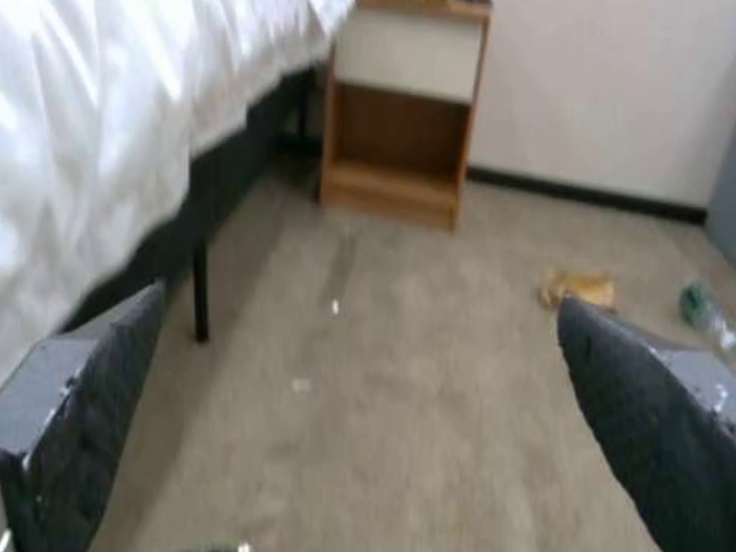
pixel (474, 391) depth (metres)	0.96
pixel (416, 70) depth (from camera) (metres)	1.37
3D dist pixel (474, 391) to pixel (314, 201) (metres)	0.74
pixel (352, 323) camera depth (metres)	1.07
